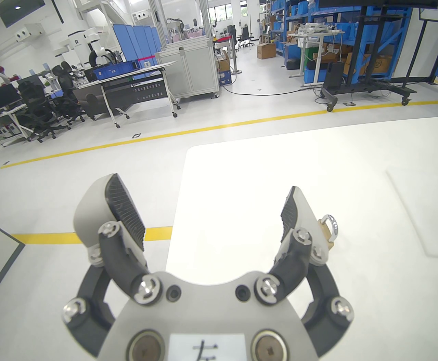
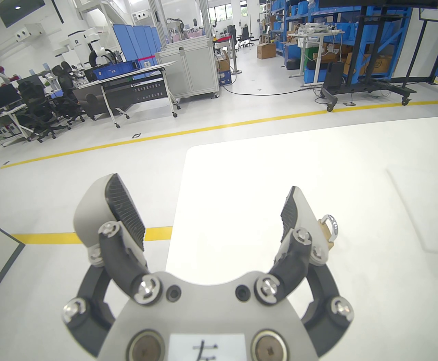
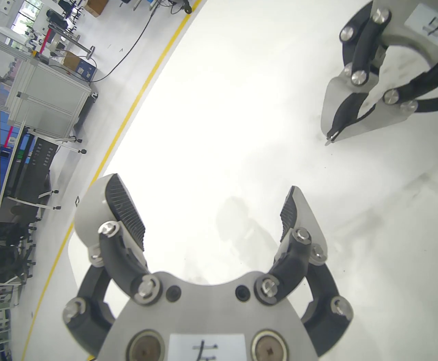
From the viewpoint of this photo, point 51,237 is 2.39 m away.
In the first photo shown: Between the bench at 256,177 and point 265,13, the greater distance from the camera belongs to point 265,13.
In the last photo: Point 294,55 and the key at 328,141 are 0.12 m apart.
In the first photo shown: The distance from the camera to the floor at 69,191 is 1.65 m.
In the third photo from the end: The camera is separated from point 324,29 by 2.08 m.
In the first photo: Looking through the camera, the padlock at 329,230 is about 0.25 m away.
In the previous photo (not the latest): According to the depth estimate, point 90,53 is 2.66 m from the camera.
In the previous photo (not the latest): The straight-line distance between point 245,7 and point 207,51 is 5.26 m.
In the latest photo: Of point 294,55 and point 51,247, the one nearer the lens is point 294,55.
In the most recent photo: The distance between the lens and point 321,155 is 0.17 m.
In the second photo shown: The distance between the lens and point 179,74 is 2.68 m.
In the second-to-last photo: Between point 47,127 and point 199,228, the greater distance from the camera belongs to point 47,127.
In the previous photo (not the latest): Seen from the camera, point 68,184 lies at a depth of 1.75 m.
